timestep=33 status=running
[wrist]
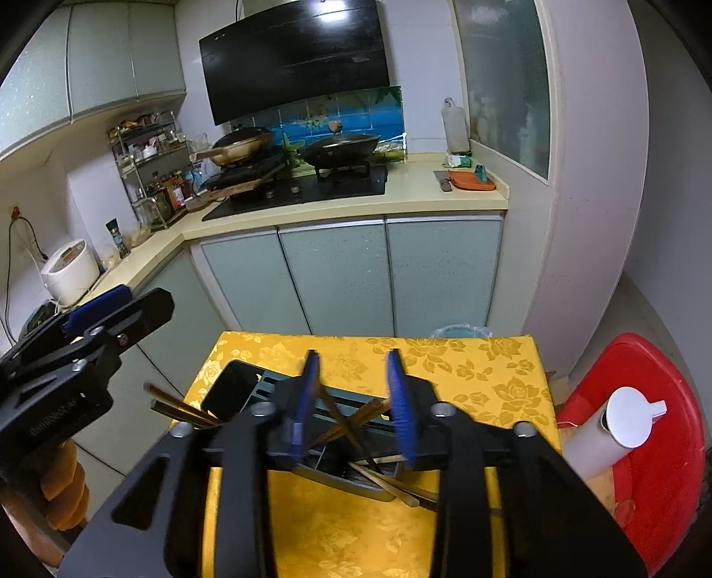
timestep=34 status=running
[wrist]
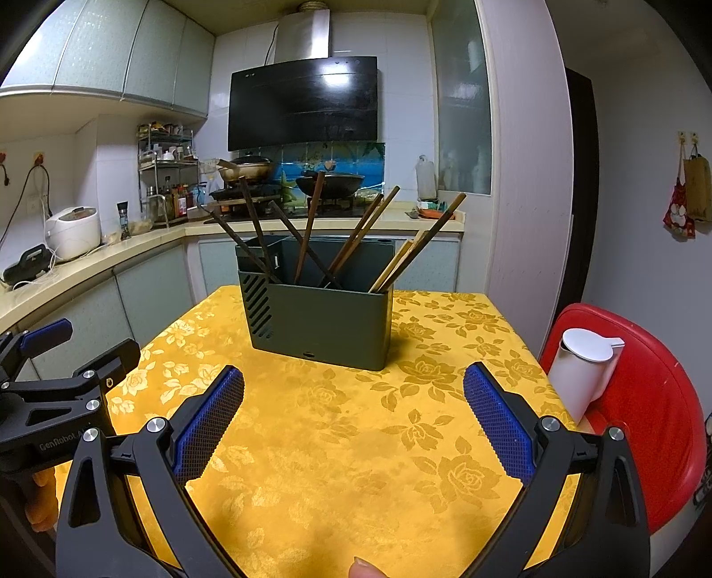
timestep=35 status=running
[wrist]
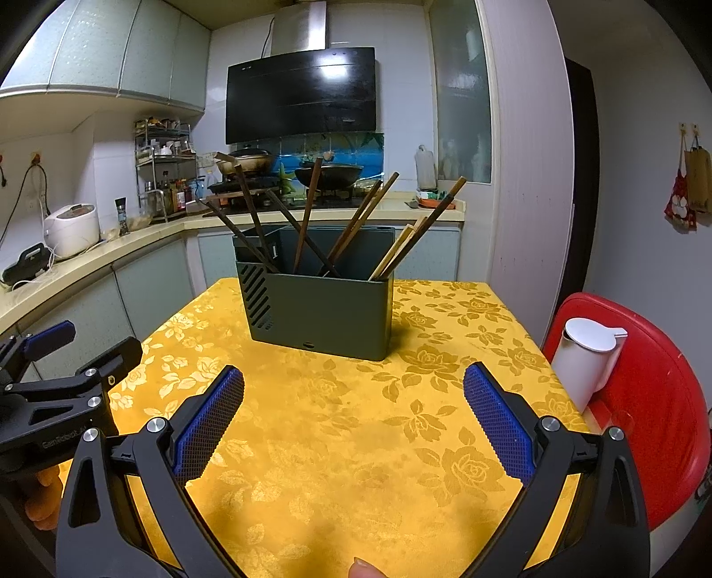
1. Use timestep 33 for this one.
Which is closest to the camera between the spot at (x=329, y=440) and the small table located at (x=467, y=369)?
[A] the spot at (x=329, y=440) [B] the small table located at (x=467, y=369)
A
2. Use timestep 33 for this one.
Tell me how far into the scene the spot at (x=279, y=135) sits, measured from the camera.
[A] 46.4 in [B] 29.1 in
A
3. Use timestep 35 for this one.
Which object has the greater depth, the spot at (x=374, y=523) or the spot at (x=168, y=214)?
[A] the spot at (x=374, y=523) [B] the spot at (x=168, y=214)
B
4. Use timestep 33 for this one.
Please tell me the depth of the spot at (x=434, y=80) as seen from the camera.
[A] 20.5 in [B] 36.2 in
B
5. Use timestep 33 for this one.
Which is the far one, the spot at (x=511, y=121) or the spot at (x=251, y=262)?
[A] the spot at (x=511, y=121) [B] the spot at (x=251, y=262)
B
